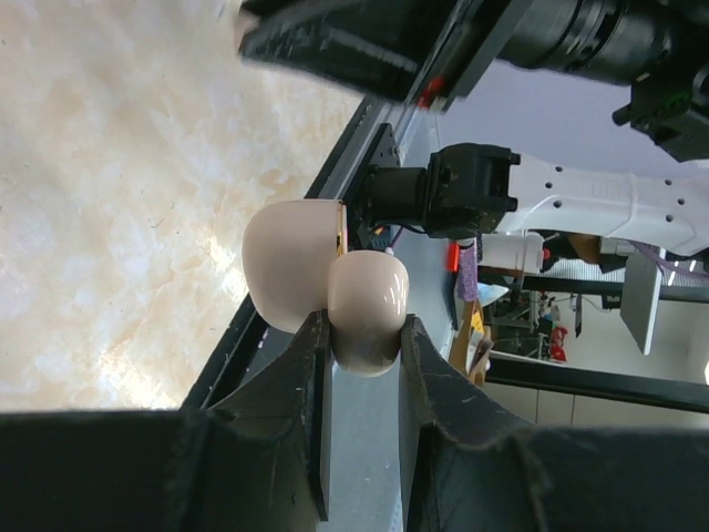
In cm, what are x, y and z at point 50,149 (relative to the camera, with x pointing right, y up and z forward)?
(-13.0, 5.0, 20.6)

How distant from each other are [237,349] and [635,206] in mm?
368

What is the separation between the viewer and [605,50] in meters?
0.23

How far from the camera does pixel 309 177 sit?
0.42 meters

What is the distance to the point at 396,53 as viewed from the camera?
21.8cm

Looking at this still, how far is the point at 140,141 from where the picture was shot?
25.0 cm

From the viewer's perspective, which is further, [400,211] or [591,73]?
[400,211]

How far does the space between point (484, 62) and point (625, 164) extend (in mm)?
631

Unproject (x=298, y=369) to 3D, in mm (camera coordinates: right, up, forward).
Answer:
(-11, -21, 98)

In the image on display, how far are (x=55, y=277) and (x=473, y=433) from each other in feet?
0.69

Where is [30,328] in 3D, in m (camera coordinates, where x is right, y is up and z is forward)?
(-0.137, -0.027, 0.204)

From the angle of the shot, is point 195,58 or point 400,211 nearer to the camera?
point 195,58

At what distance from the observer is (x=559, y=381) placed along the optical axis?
14.356 ft

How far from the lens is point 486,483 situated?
0.05m

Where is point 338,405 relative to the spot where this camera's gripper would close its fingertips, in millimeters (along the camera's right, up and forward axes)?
(-19, -123, 342)

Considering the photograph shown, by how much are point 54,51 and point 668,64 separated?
0.952 feet

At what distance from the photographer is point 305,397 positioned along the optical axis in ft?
0.28

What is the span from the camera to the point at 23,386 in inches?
7.99

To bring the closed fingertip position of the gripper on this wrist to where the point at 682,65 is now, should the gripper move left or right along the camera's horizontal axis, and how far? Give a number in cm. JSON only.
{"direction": "right", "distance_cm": 16.2}

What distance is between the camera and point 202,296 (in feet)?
0.99

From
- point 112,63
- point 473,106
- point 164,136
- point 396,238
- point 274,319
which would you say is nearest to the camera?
point 274,319

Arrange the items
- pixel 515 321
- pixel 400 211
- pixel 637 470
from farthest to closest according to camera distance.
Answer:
pixel 515 321
pixel 400 211
pixel 637 470

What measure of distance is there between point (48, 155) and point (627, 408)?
16.077ft

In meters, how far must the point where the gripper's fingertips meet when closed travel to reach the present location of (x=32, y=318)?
0.15

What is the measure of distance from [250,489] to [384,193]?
1.504 feet

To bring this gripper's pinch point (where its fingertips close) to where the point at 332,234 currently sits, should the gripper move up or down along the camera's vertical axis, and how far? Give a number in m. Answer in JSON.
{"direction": "up", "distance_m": 0.028}

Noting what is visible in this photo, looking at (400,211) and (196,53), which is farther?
(400,211)
